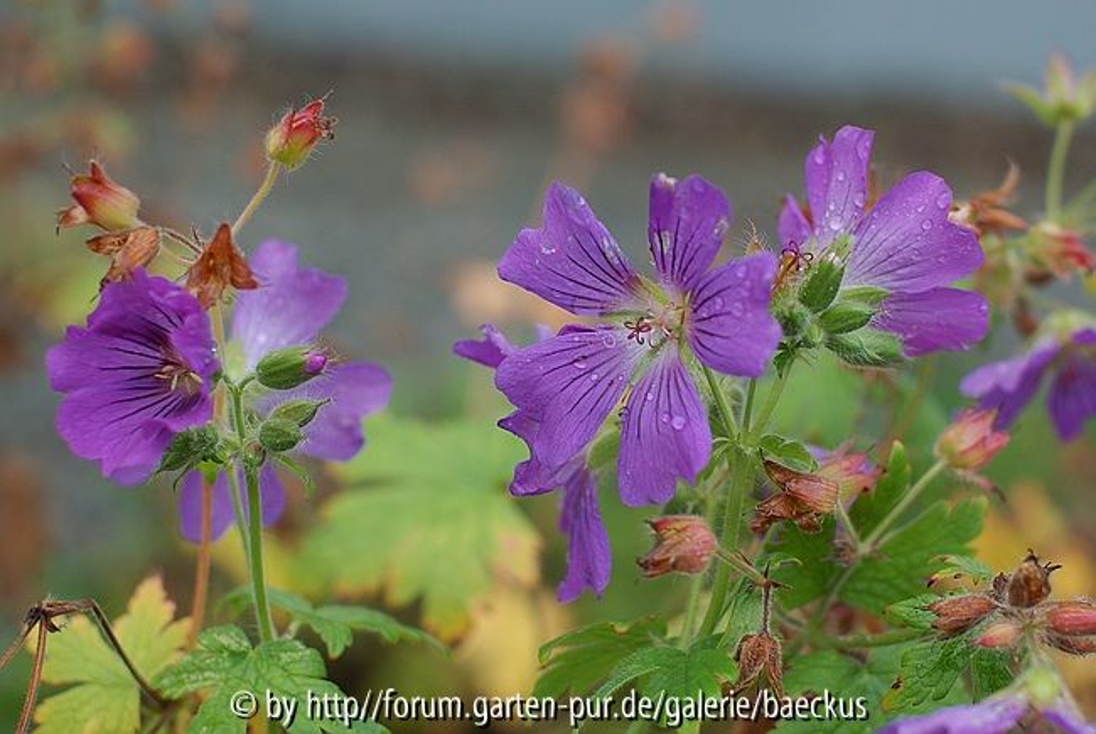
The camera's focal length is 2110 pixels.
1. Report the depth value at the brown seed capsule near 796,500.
229 millimetres
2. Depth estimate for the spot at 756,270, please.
221 millimetres
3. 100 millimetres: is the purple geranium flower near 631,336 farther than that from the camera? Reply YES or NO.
YES
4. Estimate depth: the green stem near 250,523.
241 millimetres
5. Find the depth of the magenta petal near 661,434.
229 millimetres
